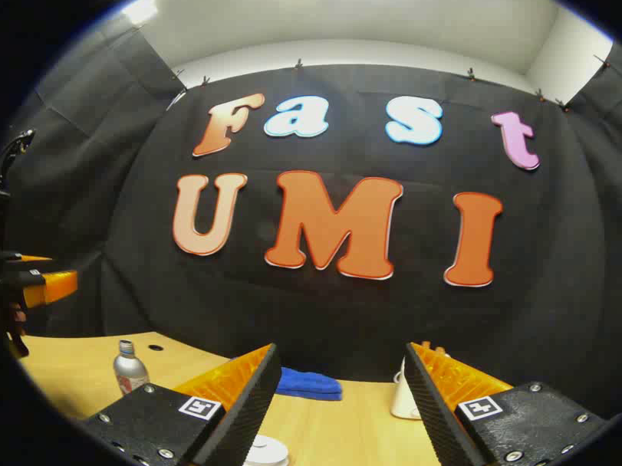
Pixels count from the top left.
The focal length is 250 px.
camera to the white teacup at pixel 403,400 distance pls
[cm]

40.0 centimeters.

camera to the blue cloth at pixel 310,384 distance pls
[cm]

57.1 centimeters.

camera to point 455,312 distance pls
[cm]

58.9 centimeters.

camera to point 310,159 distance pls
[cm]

77.9 centimeters.

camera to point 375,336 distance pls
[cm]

65.0 centimeters.

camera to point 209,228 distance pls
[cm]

80.8 centimeters.

